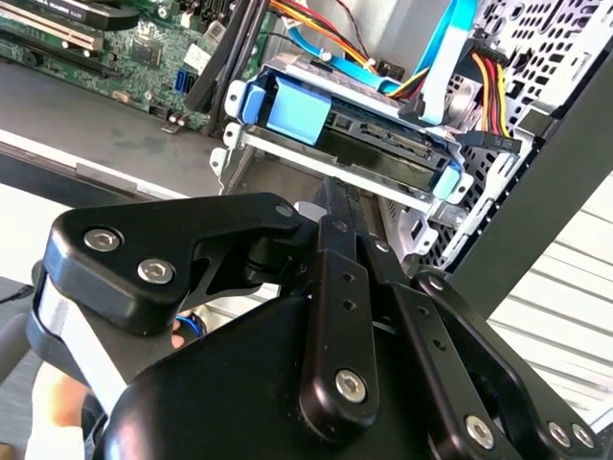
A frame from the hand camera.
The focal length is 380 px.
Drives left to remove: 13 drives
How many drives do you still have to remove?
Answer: I still have 13 drives to remove.
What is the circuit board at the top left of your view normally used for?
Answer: It connects a computer's components so that they can work together.
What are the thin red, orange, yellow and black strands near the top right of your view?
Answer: They are electrical wires inside the computer.
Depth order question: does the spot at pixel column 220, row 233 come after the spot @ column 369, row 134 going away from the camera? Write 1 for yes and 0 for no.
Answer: 0
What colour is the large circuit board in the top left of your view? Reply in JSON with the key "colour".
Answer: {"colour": "green"}
